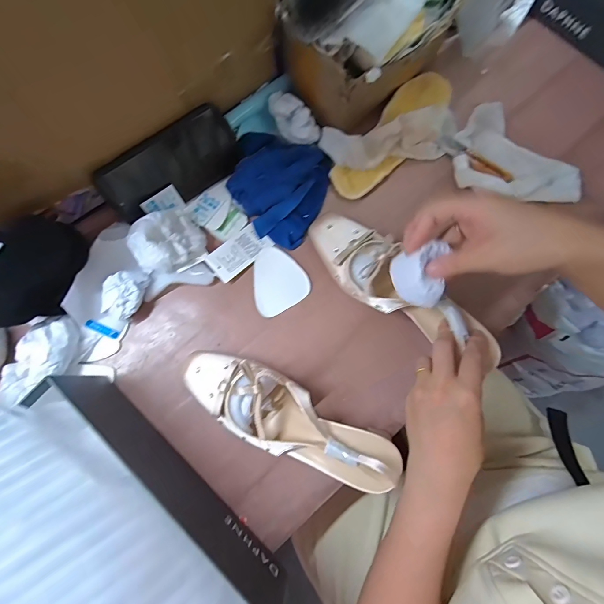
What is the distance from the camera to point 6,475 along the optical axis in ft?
0.849

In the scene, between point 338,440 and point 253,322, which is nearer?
point 338,440

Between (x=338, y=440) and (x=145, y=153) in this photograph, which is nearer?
(x=338, y=440)

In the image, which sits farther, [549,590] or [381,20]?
[381,20]

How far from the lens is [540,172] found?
0.425 m

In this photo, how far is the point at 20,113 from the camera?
1.080 ft

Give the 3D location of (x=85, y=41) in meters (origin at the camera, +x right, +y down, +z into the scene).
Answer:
(-0.226, -0.272, 0.354)

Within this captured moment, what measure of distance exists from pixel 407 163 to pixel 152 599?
0.516 meters

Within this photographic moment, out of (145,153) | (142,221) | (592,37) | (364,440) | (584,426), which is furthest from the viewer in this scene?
(584,426)

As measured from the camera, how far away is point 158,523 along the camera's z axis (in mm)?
276

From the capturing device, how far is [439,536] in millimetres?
277

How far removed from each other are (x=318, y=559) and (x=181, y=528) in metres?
0.238

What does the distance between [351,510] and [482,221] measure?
0.360 meters

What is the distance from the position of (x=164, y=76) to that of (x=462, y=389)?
1.527 ft

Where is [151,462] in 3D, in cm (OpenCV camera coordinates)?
(-14.4, 15.3, 32.4)

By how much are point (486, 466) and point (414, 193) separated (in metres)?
0.355

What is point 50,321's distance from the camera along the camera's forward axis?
392 mm

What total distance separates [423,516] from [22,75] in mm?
547

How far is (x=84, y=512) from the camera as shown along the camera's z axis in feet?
0.850

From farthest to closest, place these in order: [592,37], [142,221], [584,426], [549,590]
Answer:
[584,426] > [592,37] > [142,221] > [549,590]

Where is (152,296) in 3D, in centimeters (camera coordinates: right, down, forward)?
(-18.4, -0.7, 41.8)

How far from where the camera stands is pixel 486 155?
1.479 feet

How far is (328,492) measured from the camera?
37.0 cm
